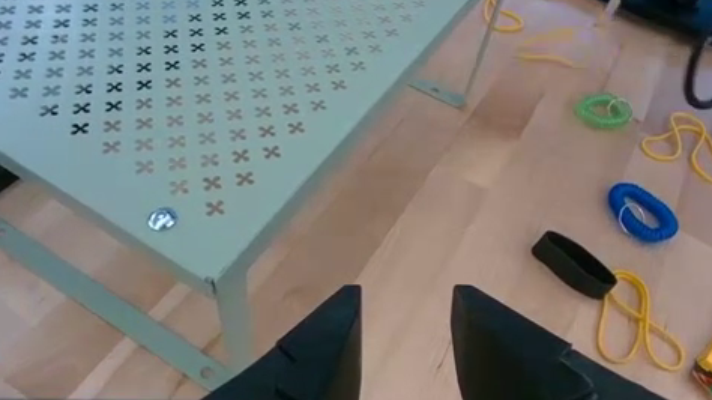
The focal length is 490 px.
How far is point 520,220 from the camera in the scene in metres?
0.374

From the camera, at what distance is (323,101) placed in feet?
0.674

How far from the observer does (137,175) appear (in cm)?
17.2

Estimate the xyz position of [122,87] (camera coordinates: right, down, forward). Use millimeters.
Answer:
(-94, -45, 198)

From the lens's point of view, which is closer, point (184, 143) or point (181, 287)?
point (184, 143)

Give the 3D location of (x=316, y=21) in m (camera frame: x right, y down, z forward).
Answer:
(-0.019, -0.086, 0.240)

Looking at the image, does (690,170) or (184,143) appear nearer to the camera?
(184,143)

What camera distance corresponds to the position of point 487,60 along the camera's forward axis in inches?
19.36

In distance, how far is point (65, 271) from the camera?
0.306 meters

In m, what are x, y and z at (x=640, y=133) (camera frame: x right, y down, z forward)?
(0.265, -0.062, 0.452)

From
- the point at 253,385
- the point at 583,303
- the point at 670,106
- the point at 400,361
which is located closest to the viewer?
the point at 253,385

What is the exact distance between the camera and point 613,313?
0.332 m

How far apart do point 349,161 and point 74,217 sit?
20.0cm

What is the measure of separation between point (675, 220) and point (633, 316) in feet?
0.327

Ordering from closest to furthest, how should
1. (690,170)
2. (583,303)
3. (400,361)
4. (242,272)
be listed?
(242,272) < (400,361) < (583,303) < (690,170)

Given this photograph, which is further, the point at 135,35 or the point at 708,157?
the point at 708,157

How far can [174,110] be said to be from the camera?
0.193 metres

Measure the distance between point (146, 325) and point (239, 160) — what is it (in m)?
0.166

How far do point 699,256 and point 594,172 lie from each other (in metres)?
0.102

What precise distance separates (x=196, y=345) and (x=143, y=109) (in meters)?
0.156

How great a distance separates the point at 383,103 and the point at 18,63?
0.493ft

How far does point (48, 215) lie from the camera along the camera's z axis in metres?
0.330

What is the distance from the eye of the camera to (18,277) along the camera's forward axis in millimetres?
300
